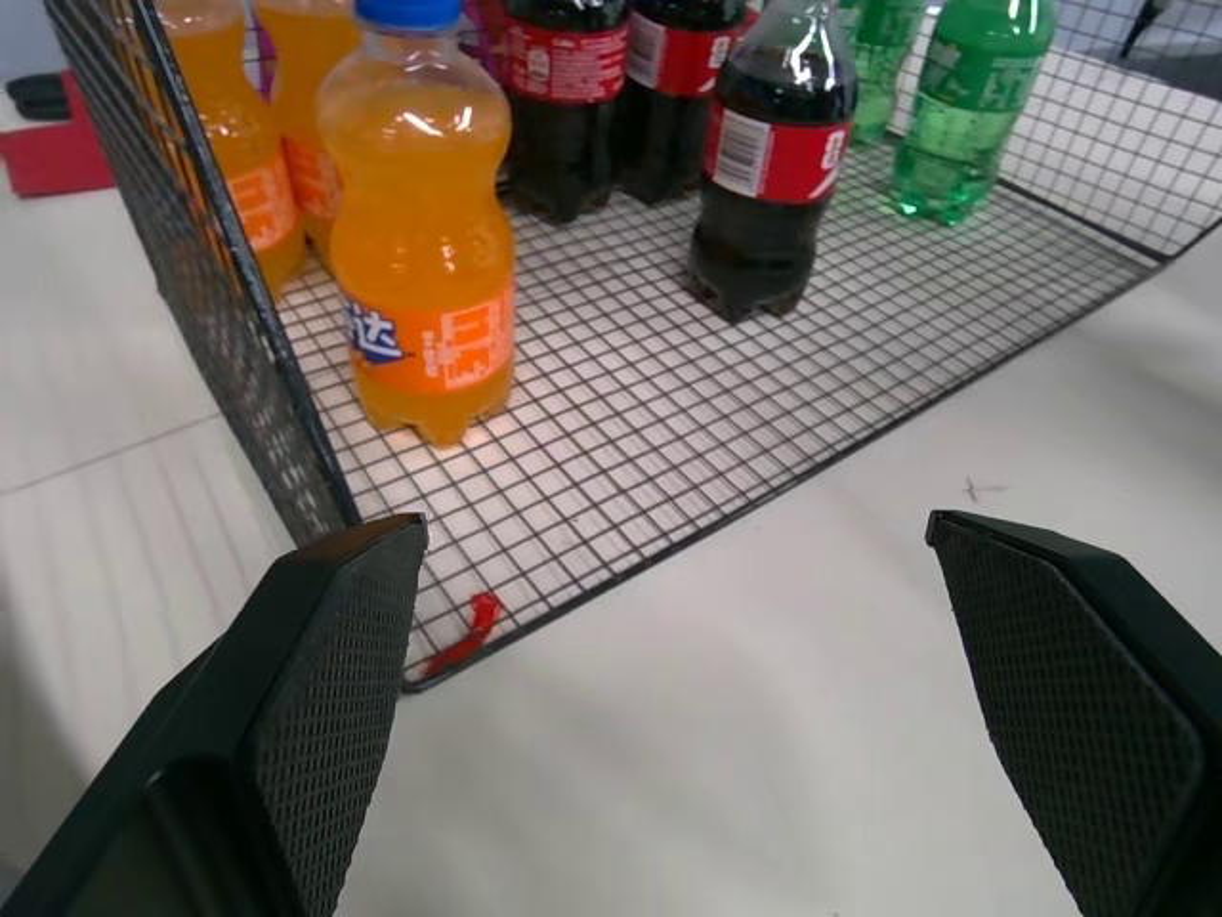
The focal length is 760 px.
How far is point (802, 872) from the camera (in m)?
0.191
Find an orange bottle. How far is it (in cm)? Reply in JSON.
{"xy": [413, 123], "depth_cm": 20.6}
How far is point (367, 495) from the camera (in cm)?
26.7
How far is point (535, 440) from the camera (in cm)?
29.2
